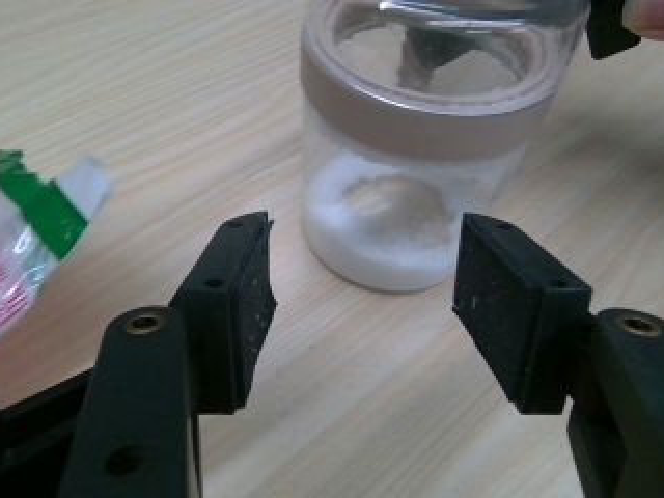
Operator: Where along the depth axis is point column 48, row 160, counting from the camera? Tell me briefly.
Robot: 22.4 centimeters, roughly.
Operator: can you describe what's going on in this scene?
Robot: a black two-fingered gripper is open over a light wood-grain surface, facing a clear container with some white stuff at the bottom. part of a plastic packet shows on the left, and a fingertip is just visible in the top right corner.
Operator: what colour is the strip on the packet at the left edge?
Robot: the strip on the packet is green.
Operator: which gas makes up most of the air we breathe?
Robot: nitrogen
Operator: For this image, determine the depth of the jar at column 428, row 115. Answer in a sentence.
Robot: The jar at column 428, row 115 sits about 12.6 centimeters away.
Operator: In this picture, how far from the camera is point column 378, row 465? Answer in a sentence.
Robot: I'd estimate 15.4 centimeters.
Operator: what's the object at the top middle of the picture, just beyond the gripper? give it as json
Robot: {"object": "clear container with white powder or grains inside"}
